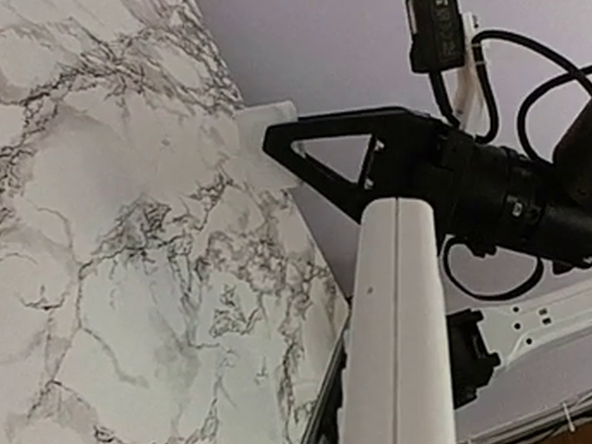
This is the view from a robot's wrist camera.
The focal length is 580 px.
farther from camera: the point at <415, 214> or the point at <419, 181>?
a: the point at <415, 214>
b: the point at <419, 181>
b: the point at <419, 181>

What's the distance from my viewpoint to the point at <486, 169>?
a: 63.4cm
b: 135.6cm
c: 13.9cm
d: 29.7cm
d: 29.7cm

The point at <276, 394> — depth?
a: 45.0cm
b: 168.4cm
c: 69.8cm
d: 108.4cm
a: 45.0cm

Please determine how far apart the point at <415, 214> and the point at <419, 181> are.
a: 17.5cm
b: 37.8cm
a: 17.5cm

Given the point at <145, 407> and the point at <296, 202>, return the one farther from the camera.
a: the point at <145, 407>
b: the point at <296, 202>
b: the point at <296, 202>

